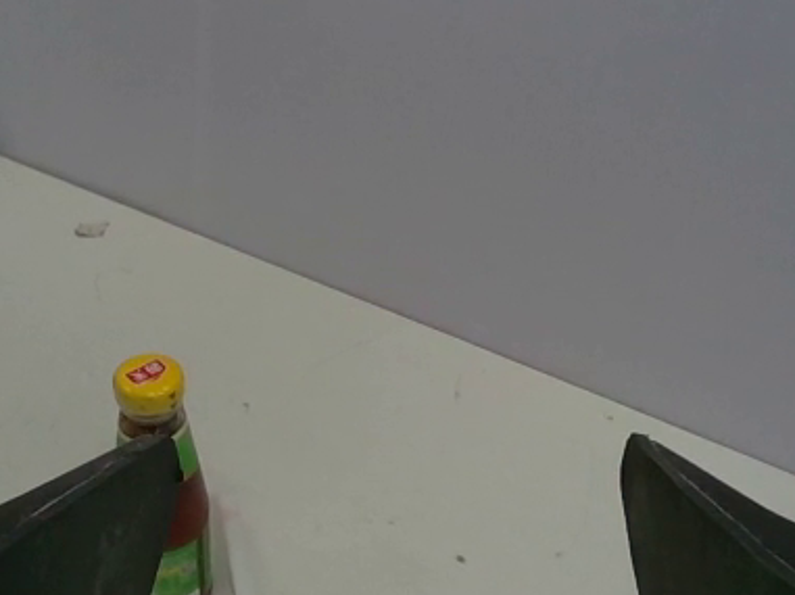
A gripper closing on the yellow cap needs an opening of about 3.1 centimetres.
